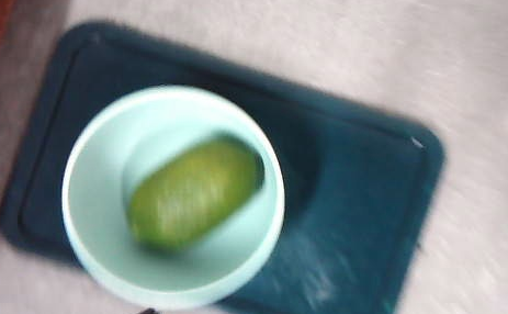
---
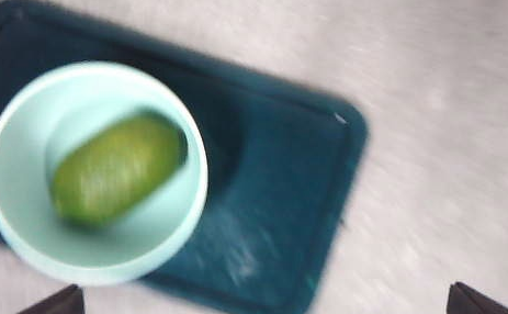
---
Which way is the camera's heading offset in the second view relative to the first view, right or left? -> right
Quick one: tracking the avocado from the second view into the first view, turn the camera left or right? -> right
